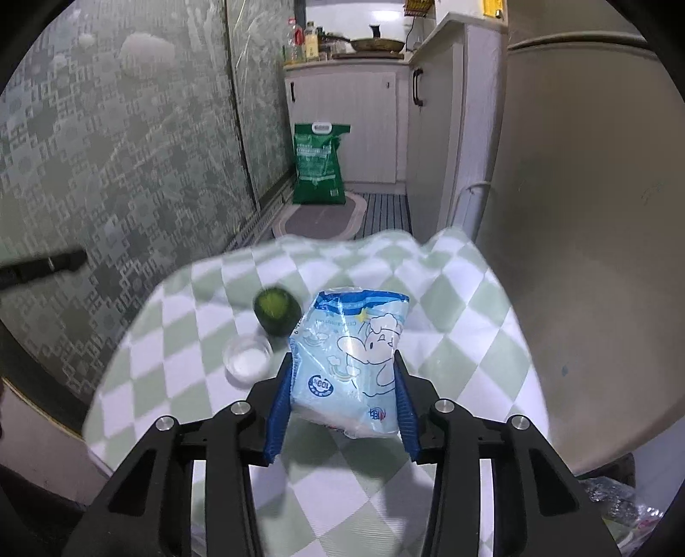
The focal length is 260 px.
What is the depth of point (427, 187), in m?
0.605
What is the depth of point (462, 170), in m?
0.390
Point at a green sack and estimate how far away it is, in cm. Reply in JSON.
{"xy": [320, 181], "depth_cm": 118.6}
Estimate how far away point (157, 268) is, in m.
0.508
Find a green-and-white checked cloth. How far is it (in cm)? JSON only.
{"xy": [336, 495], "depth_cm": 9.2}
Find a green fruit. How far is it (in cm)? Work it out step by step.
Location: (277, 310)
Edge pixels: (259, 323), (295, 298)
Size in the image = √((295 − 259)² + (323 − 298)²) = 44 px
Real size ≈ 2.7 cm
Distance = focal length × real size ÷ size in the image = 260 × 2.7 ÷ 44 = 16.0 cm
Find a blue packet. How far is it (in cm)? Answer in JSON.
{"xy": [343, 345], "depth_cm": 11.8}
